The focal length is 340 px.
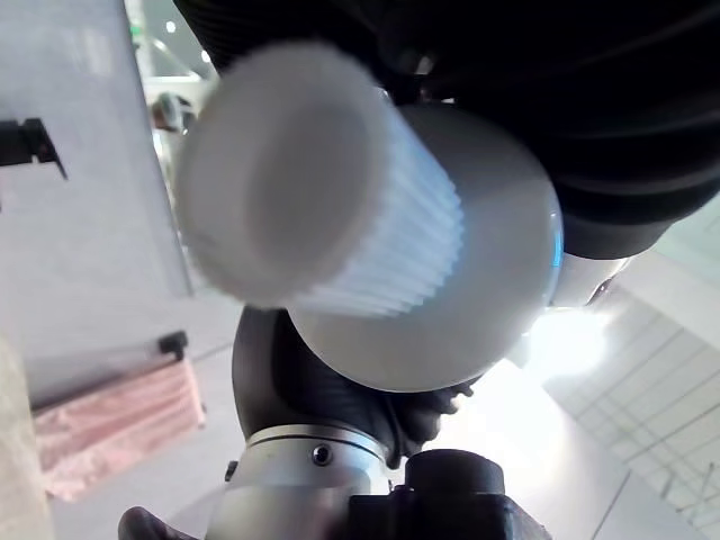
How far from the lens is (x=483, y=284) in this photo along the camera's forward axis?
0.076 metres

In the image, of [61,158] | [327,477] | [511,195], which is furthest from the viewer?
[61,158]

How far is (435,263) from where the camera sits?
0.071 metres

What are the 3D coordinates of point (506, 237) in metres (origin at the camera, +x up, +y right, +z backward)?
(0.009, 0.029, -0.073)

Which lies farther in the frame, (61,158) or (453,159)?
(61,158)

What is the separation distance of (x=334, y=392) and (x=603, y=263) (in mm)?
96

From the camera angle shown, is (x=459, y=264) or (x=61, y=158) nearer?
(x=459, y=264)

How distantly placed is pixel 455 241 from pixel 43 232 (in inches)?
25.66

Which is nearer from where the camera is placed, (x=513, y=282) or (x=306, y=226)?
(x=306, y=226)

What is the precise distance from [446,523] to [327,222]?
0.100 metres

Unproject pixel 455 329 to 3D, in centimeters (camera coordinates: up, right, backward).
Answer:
(-1.1, 2.0, -7.9)

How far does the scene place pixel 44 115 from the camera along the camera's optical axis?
438mm

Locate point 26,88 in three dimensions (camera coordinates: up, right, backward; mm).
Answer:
(238, -426, -413)

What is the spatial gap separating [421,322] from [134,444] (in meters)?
0.895

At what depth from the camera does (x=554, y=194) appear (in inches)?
2.86

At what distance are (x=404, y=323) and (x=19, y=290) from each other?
0.682m

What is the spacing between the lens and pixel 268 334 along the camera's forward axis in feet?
0.405

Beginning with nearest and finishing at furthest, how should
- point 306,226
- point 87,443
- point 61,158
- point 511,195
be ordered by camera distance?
point 306,226, point 511,195, point 61,158, point 87,443

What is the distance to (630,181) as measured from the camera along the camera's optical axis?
0.231 ft

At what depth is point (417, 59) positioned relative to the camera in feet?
0.206

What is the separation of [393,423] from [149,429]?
2.688ft

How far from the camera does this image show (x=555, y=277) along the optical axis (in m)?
0.076

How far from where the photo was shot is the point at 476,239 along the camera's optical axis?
0.075 metres
